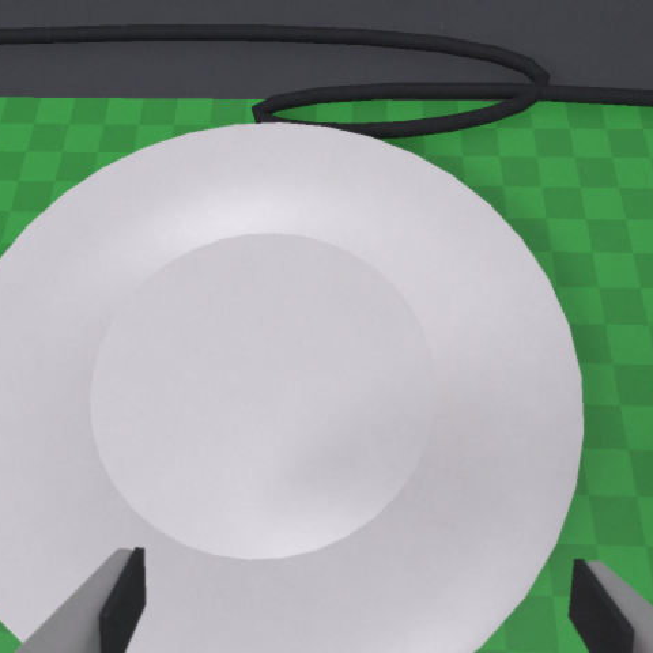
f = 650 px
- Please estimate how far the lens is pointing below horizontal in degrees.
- 64 deg
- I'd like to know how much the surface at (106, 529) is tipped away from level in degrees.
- 22 deg
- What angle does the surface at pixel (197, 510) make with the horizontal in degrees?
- 0 deg
